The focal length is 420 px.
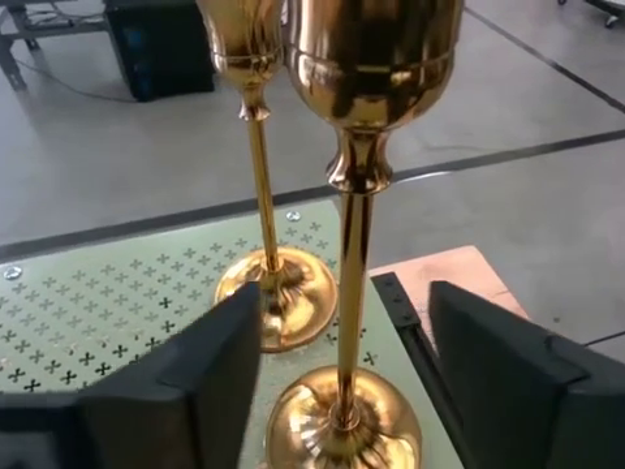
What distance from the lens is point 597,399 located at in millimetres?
55

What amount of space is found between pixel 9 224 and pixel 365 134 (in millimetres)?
2040

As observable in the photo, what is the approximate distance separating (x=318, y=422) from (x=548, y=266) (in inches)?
66.13

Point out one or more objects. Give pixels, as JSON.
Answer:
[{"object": "gold holder", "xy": [349, 235]}]

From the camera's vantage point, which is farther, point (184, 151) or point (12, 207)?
point (184, 151)

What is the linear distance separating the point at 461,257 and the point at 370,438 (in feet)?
1.075

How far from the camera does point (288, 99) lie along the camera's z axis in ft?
7.983

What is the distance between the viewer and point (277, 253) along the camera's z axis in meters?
0.234

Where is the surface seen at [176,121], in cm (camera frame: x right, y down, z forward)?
(-73.0, -60.5, 227.3)

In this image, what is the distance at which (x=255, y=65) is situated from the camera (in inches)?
5.37

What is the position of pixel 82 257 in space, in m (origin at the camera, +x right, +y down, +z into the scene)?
(-0.140, 0.014, 0.259)

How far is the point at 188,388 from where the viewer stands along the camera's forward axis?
58 millimetres

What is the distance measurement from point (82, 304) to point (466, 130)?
90.93 inches

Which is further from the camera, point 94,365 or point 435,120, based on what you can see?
point 435,120

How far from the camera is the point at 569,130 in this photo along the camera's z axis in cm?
226.2

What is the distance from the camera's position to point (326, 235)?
0.895ft

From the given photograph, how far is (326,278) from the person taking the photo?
0.244 metres

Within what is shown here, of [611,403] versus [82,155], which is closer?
[611,403]
